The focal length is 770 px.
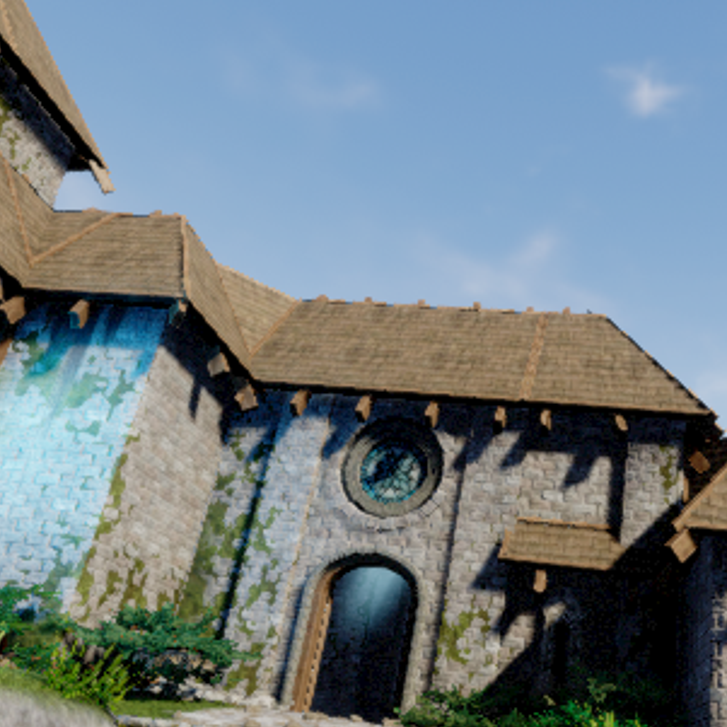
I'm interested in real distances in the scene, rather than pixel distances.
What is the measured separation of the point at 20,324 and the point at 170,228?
3.54 metres

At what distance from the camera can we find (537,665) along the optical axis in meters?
12.2

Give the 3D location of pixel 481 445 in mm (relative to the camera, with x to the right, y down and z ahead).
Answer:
(2284, 1584, 14284)

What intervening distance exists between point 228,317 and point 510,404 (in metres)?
6.12

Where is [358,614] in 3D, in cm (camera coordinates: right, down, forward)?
(-4, 623, 1874)

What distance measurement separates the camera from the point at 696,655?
10276mm

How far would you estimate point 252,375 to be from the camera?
614 inches

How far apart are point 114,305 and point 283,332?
170 inches

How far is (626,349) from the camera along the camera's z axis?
1546cm

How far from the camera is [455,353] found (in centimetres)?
1598

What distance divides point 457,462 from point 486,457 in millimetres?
566

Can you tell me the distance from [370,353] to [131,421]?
17.1 feet

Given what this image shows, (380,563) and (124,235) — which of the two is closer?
(380,563)

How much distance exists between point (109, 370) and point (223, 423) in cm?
285

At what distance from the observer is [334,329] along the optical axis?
57.5 feet

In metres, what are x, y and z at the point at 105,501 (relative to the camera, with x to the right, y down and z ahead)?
(-3.87, 2.18, 12.46)

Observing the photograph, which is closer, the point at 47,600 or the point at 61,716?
the point at 61,716

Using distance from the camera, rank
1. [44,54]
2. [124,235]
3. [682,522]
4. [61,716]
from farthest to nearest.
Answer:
[44,54], [124,235], [682,522], [61,716]

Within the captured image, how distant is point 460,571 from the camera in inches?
521

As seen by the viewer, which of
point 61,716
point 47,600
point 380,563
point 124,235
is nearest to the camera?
point 61,716

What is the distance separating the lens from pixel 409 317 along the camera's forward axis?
17.7m

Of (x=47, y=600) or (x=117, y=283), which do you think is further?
(x=117, y=283)

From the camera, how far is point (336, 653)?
18432 mm
